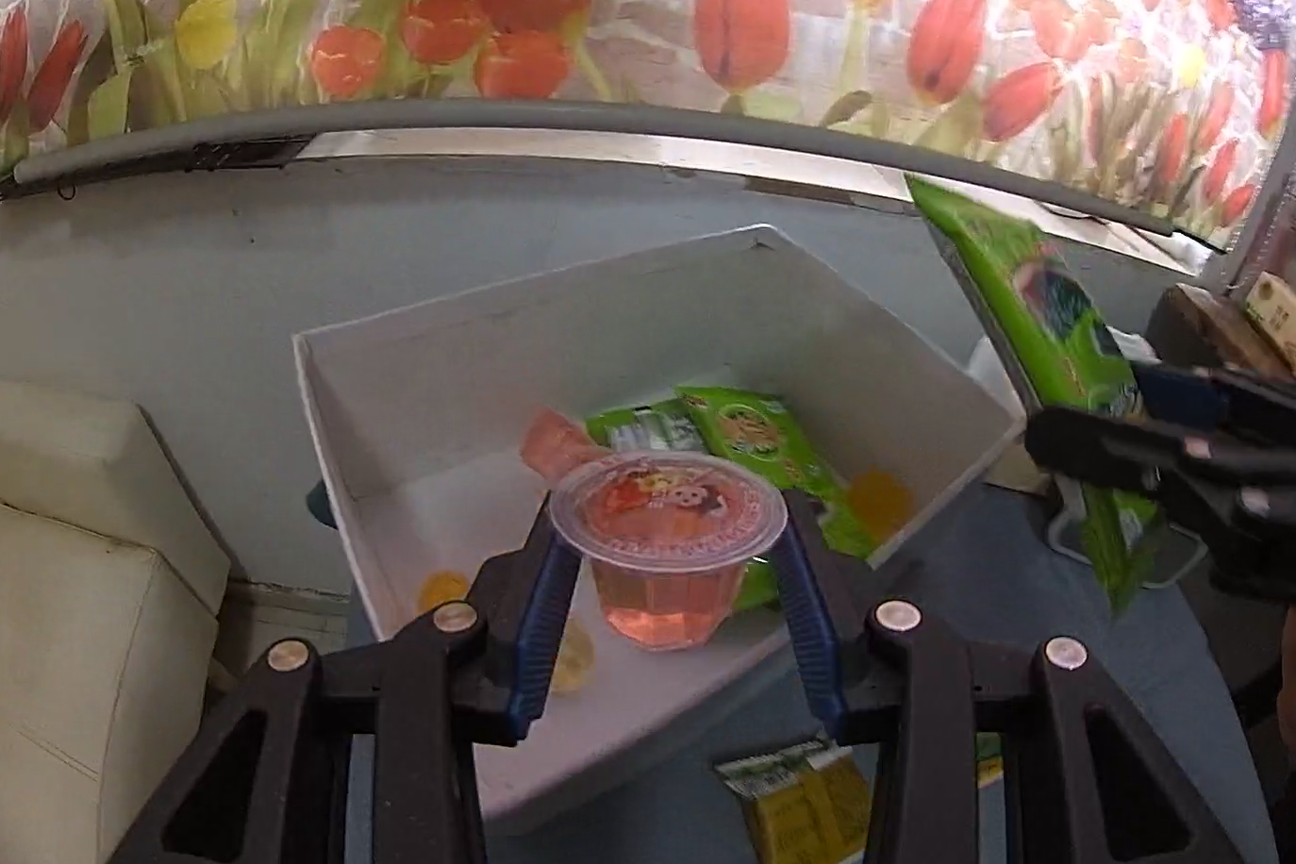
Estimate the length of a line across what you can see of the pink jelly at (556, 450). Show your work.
Real size ≈ 3.8 cm
Endpoints: (535, 472), (582, 425)
Size in the image = √((582 − 535)² + (472 − 425)²) = 66 px
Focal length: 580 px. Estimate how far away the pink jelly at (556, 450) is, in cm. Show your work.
Distance from the camera = focal length × real size ÷ size in the image = 580 × 3.8 ÷ 66 = 33.4 cm
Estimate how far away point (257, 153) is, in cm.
31.7
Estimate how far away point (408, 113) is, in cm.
28.9
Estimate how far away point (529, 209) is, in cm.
40.1
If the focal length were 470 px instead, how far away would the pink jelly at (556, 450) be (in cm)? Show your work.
Distance from the camera = focal length × real size ÷ size in the image = 470 × 3.8 ÷ 66 = 27.1 cm
